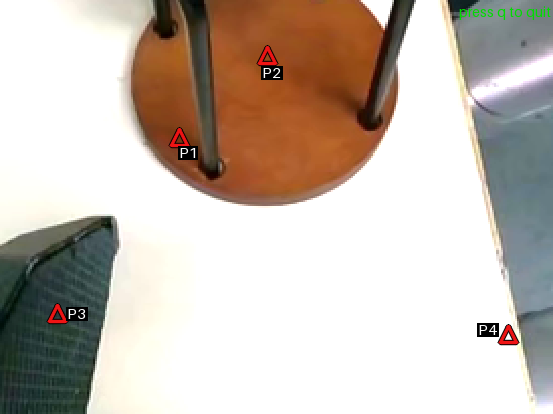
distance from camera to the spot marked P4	27.1 centimeters
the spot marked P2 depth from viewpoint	28.8 centimeters
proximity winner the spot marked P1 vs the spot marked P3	The spot marked P3
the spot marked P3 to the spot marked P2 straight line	21.9 centimeters
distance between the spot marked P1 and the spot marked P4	14.2 centimeters
